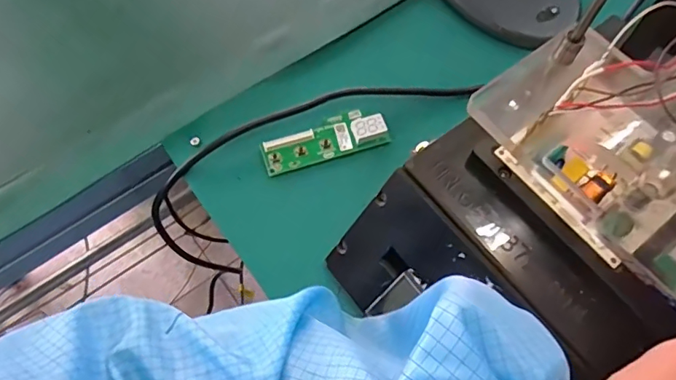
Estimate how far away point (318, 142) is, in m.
0.392
